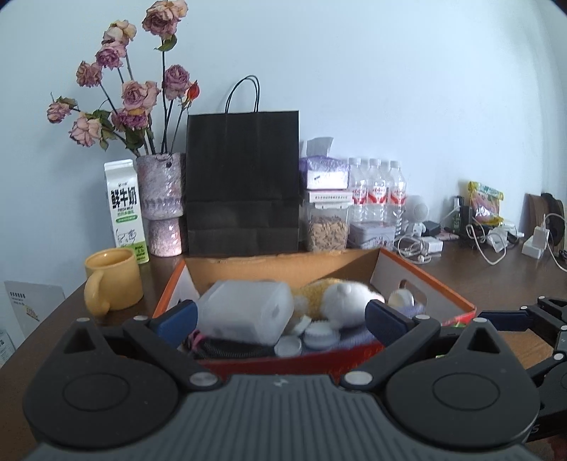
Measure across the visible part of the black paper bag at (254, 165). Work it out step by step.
Physical size ≈ 24.6 cm
Edge pixels: (186, 166), (298, 165)
Size in the image = √((298 - 186)² + (166 - 165)²) = 112 px
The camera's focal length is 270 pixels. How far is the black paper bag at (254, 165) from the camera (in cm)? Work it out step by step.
Distance from the camera = focal length · physical size / size in the image = 270 · 24.6 / 112 = 59.3 cm
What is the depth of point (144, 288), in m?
0.431
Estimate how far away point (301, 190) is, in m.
0.579
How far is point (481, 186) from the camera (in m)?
0.723
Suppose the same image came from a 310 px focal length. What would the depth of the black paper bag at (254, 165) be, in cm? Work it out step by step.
Distance from the camera = focal length · physical size / size in the image = 310 · 24.6 / 112 = 68.1 cm
